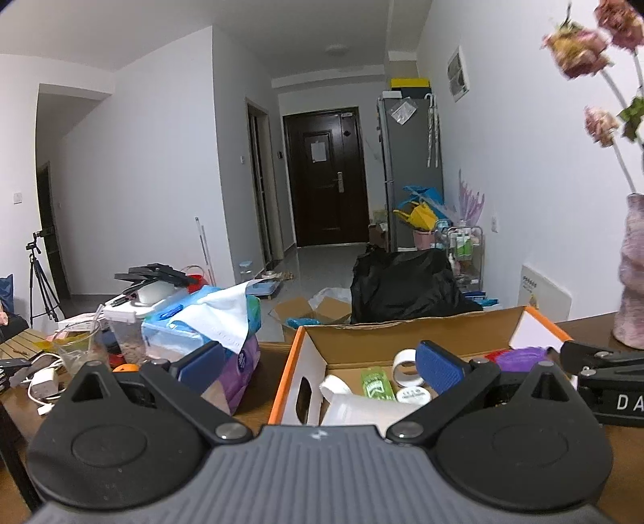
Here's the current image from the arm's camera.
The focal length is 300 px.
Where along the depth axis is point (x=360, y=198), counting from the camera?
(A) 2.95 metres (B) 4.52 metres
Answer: B
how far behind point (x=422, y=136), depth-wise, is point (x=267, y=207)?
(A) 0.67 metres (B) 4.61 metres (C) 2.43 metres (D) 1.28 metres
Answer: D
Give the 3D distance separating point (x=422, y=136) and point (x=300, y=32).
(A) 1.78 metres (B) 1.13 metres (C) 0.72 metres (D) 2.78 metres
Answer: A
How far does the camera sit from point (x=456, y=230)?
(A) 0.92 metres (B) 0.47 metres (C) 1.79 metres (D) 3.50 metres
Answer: C
